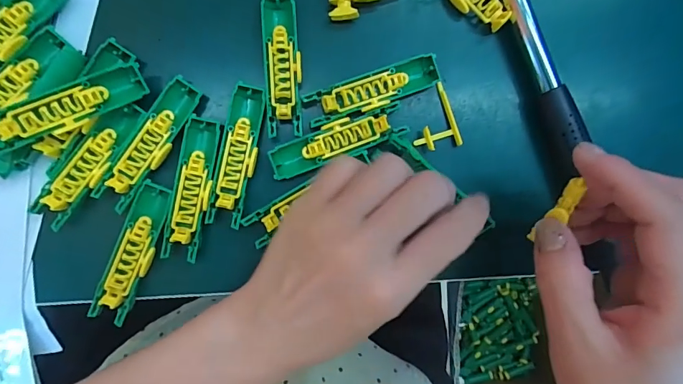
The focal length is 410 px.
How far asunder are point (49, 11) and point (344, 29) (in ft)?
0.52

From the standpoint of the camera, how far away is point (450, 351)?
526 millimetres

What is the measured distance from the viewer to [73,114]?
0.20 metres

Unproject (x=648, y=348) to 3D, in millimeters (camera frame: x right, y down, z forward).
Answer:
(122, 63, 164)

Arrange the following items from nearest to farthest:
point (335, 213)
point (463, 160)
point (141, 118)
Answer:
1. point (335, 213)
2. point (141, 118)
3. point (463, 160)

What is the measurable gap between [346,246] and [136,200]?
4.91 inches

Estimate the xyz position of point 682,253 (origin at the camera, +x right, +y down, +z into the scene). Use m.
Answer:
(0.135, 0.024, 0.162)

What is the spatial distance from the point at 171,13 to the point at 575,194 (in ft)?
0.78

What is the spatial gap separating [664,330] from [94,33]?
1.001 feet

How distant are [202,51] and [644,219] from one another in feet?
0.79

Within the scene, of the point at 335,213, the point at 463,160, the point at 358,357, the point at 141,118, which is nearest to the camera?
the point at 335,213

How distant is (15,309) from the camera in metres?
0.23

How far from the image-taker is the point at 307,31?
233 millimetres

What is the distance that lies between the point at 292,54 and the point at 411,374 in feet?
0.87

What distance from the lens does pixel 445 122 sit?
241 millimetres

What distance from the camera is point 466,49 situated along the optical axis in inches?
9.70

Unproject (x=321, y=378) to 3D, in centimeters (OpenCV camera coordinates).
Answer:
(-1.5, 13.4, 29.4)

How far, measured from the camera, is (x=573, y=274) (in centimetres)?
18.0

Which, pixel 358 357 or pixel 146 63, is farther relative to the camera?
pixel 358 357

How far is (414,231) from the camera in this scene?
177 mm

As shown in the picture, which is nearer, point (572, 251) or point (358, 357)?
point (572, 251)

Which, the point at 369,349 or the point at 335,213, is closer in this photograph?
the point at 335,213

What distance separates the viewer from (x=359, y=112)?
22.8 centimetres
